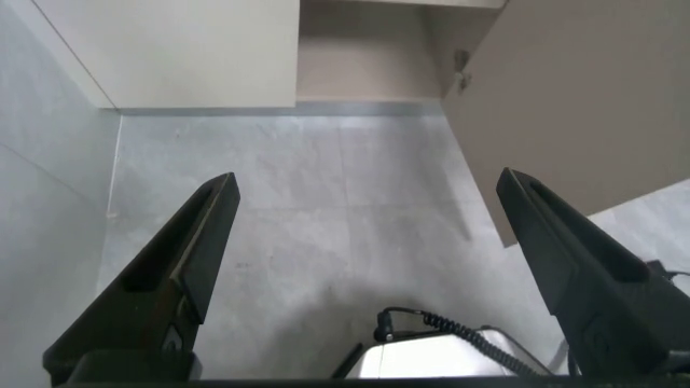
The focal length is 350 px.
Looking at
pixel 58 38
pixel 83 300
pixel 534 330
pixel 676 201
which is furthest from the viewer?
pixel 676 201

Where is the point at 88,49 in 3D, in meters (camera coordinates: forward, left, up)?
(0.600, 0.446, 0.257)

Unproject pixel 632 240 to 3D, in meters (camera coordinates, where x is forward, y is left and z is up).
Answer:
(0.909, -0.764, -0.118)

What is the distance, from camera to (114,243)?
2.484 feet

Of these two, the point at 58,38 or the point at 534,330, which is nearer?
the point at 58,38

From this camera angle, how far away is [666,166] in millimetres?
437

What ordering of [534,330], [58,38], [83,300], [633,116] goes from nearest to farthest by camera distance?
[633,116] < [58,38] < [83,300] < [534,330]

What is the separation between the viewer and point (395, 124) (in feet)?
3.28

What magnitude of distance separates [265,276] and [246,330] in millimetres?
120

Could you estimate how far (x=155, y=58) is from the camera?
2.101 ft

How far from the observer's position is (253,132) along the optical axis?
0.91 m

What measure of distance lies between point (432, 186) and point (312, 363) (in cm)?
53.3

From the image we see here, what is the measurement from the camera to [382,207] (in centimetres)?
90.0

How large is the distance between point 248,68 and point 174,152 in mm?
314

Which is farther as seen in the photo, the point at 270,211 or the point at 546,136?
the point at 270,211

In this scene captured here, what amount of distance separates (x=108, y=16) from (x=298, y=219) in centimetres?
52.8

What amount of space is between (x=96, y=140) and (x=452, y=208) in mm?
856

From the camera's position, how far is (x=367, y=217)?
0.88m

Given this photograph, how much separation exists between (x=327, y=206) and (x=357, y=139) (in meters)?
0.21

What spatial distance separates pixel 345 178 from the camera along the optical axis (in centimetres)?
91.3

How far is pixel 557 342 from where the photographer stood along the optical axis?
82.6 centimetres

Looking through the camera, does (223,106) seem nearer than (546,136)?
No

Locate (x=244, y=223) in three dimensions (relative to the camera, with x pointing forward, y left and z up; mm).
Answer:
(824, 236, -64)
